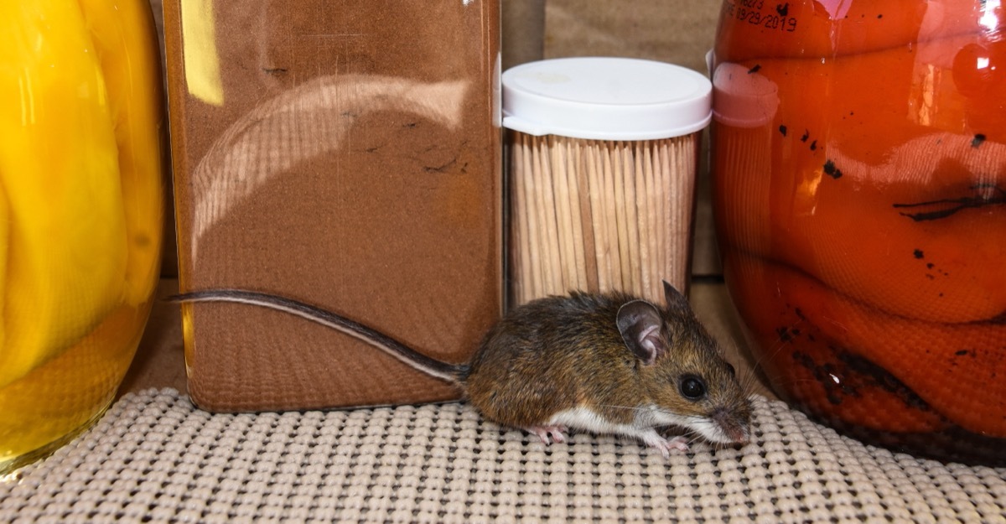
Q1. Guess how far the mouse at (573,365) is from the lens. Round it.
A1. 33 centimeters

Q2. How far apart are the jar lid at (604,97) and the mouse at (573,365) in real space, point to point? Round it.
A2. 6 centimeters

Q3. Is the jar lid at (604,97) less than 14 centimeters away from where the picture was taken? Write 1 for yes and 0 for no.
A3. 0

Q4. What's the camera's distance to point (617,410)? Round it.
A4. 33 centimeters

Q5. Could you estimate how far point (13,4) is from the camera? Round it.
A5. 29 centimeters

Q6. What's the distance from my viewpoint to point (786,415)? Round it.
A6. 34 centimeters

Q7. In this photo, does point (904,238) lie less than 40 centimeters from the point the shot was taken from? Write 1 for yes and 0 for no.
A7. 1

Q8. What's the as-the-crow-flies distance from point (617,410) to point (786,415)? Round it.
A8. 4 centimeters

